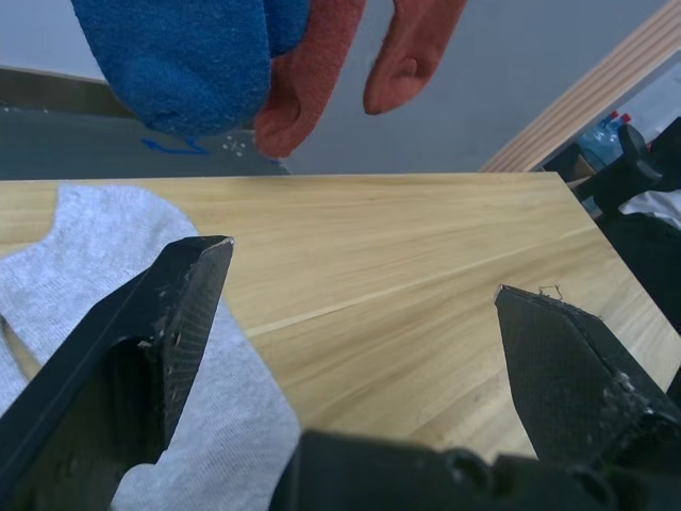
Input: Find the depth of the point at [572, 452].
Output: The point at [572, 452] sits about 7.3 cm away.
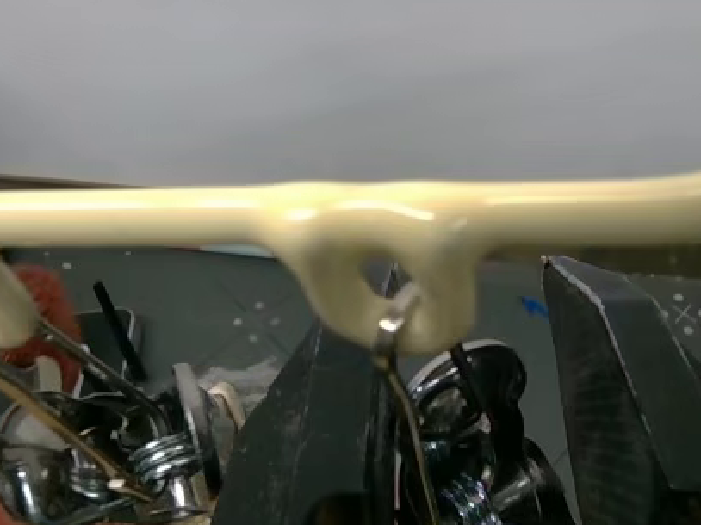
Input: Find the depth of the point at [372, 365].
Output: The point at [372, 365] sits about 7.4 cm away.
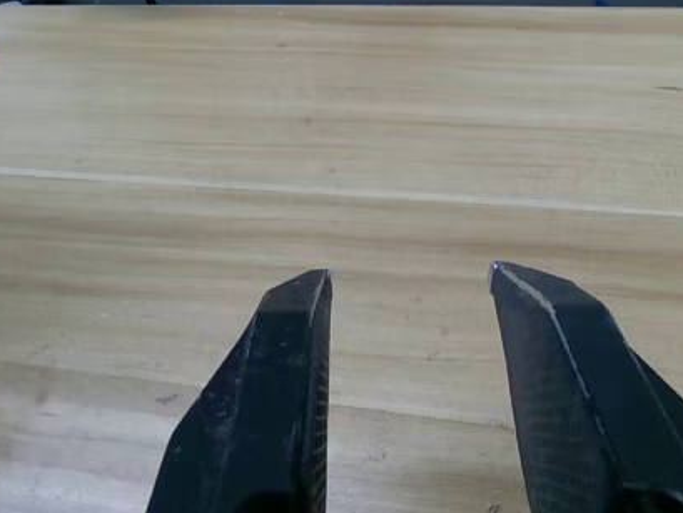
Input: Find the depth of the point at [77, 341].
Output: The point at [77, 341] sits about 26.1 cm away.
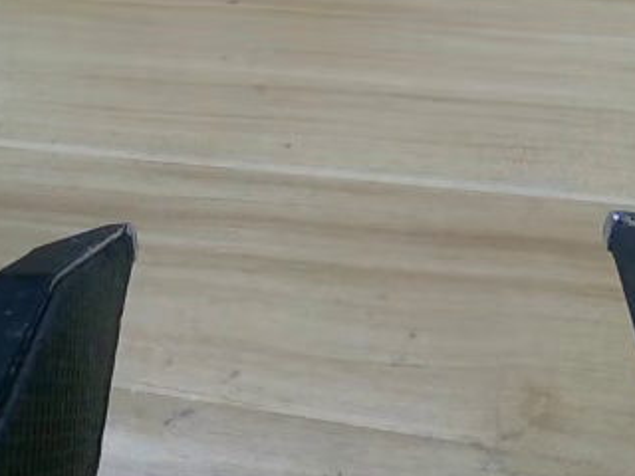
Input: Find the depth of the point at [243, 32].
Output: The point at [243, 32] sits about 31.8 cm away.
